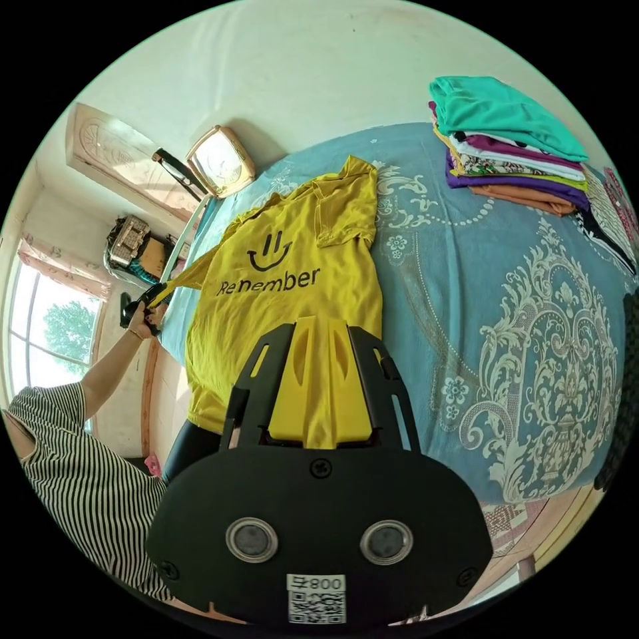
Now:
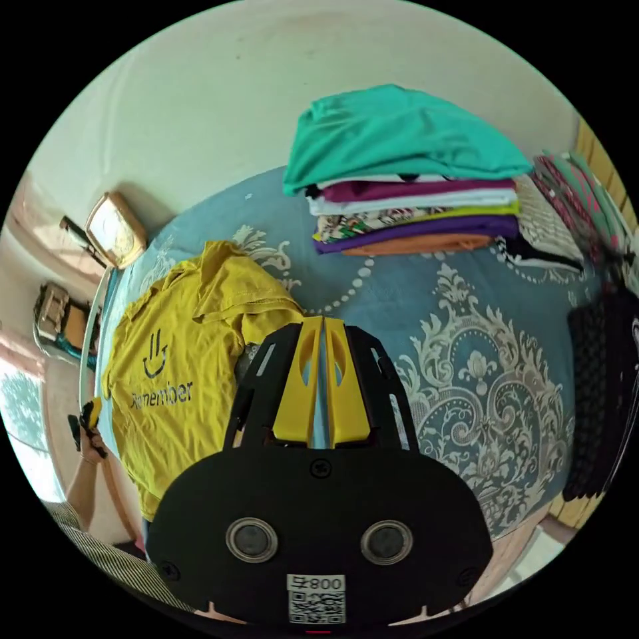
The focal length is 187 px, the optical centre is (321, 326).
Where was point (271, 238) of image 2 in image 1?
[405, 171]
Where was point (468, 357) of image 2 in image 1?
[561, 285]
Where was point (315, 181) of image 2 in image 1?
[464, 129]
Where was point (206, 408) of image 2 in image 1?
[337, 286]
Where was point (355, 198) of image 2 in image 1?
[488, 147]
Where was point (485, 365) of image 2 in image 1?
[571, 296]
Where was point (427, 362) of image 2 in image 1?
[535, 277]
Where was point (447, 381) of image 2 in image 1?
[548, 296]
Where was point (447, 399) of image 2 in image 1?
[548, 310]
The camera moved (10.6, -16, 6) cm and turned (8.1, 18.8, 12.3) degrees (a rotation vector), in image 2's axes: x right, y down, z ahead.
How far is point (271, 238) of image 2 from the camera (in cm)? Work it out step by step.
In image 1: (405, 171)
Lens distortion: too large to triangulate
Estimated depth ≈ 36.5 cm
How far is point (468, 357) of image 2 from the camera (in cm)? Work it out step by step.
In image 1: (561, 285)
Lens distortion: too large to triangulate
Estimated depth ≈ 20.9 cm
